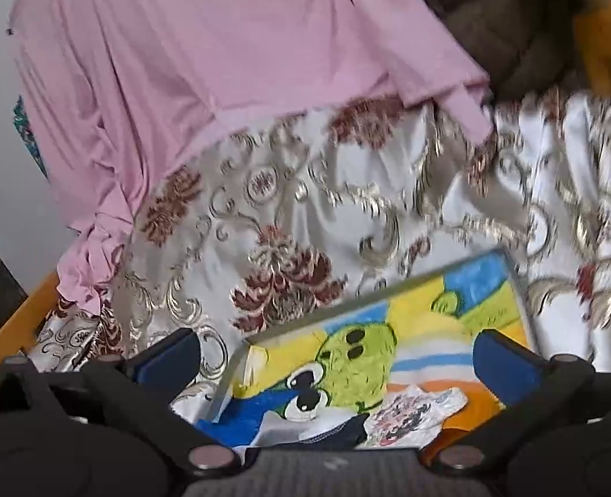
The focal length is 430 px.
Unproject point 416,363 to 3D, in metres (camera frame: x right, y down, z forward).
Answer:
(0.092, 0.098, 0.344)

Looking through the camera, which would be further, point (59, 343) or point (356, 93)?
point (356, 93)

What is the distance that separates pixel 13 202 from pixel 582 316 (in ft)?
5.335

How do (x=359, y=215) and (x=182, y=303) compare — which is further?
(x=182, y=303)

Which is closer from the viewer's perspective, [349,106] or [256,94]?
[349,106]

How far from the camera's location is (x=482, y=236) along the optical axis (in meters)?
0.451

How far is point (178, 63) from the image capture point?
0.918 m

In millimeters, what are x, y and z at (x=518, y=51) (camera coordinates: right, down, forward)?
(301, -281, 508)

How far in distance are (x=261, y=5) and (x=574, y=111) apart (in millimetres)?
740

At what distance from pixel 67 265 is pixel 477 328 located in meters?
0.860

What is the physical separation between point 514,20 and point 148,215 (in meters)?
0.714

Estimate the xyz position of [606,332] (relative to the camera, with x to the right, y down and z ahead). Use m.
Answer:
(0.202, 0.060, 0.234)

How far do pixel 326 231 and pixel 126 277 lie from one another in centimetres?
37.3

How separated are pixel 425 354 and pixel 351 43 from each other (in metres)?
0.736

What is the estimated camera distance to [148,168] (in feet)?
3.426

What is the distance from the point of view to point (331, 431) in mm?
337

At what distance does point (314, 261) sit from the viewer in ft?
1.885

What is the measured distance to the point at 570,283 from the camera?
0.301m

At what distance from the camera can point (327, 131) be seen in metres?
0.619

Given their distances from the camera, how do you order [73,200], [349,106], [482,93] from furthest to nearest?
1. [73,200]
2. [349,106]
3. [482,93]

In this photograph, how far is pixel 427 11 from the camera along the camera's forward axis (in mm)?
564

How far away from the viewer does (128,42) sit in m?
0.946

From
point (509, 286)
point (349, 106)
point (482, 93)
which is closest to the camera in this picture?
point (509, 286)
